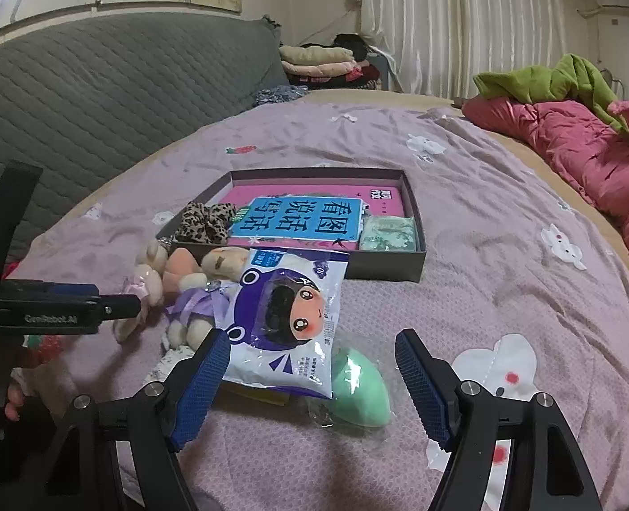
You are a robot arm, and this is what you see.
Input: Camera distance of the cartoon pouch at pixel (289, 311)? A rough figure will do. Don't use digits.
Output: seventeen centimetres
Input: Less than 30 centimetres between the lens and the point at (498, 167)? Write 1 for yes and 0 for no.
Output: 0
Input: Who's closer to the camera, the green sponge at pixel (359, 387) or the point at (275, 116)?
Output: the green sponge at pixel (359, 387)
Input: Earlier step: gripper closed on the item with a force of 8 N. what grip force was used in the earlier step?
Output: 8 N
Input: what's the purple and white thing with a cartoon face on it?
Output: a printed plastic packet
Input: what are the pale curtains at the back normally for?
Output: covering a window
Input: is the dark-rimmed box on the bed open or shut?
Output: It's open, with items visible inside.
